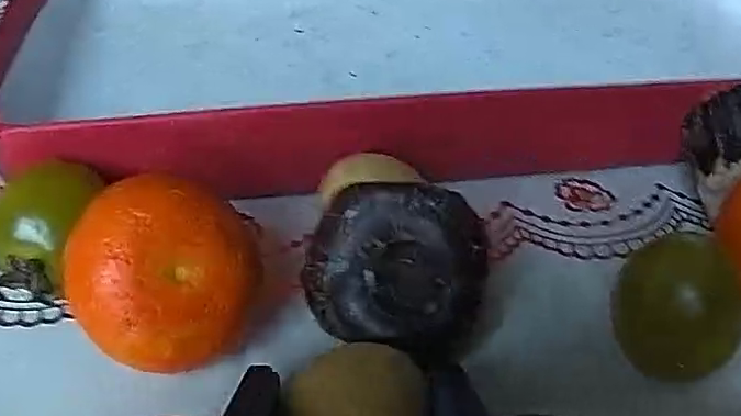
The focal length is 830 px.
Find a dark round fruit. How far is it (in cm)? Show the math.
Location: (396, 266)
Edge pixels: (311, 233), (486, 288)
Span in the image = sqrt((486 - 311)**2 + (288 - 233)**2) = 183 px
Actual span ~ 4.1 cm
Distance from the camera = focal length * actual span / span in the image = 830 * 4.1 / 183 = 18.6 cm
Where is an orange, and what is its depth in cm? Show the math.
Location: (161, 271)
Edge pixels: (67, 243), (254, 306)
Span in the image = sqrt((254 - 67)**2 + (306 - 243)**2) = 197 px
Actual span ~ 4.3 cm
Distance from the camera = focal length * actual span / span in the image = 830 * 4.3 / 197 = 18.1 cm
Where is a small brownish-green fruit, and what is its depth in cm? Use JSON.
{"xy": [355, 412], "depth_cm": 14.0}
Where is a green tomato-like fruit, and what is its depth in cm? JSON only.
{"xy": [36, 215], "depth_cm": 18.7}
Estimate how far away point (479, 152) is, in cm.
23.8
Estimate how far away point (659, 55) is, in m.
0.319
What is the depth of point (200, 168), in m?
0.222
